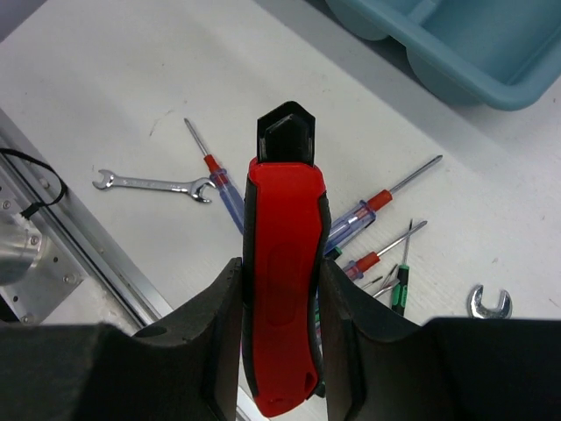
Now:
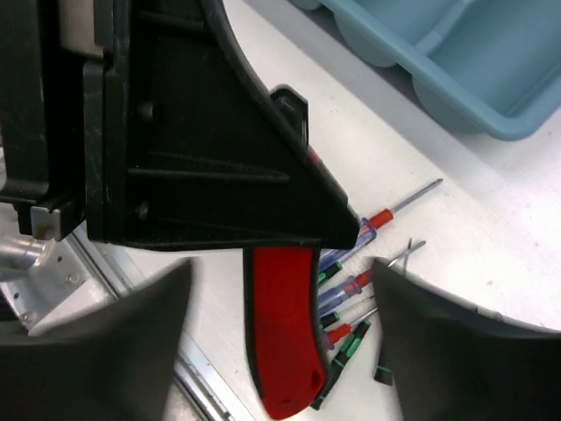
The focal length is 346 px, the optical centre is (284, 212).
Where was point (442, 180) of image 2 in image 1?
[441, 156]
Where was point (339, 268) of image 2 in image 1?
[339, 254]
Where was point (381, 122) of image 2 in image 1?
[376, 99]
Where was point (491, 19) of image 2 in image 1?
out of view
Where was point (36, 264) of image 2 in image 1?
[33, 266]
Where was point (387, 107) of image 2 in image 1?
[382, 83]
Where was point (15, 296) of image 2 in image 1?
[14, 299]
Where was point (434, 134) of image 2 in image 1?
[432, 109]
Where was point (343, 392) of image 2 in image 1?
hidden
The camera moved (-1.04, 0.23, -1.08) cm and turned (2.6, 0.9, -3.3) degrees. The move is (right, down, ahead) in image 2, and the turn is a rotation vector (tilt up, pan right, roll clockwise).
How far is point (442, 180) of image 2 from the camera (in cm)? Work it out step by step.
In image 1: (441, 156)
Lens distortion: small
Without the rotation = (441, 156) rotated by (-2.6, -0.9, 3.3) degrees = (436, 181)
Shift in x = 436 - 442 = -6 px, too small to triangulate
Depth: about 37.2 cm
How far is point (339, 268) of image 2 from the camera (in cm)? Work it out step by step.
In image 1: (339, 254)
Lens distortion: small
Without the rotation = (339, 254) rotated by (-2.6, -0.9, 3.3) degrees = (331, 273)
Shift in x = 331 - 339 = -8 px, too small to triangulate
Depth: about 35.7 cm
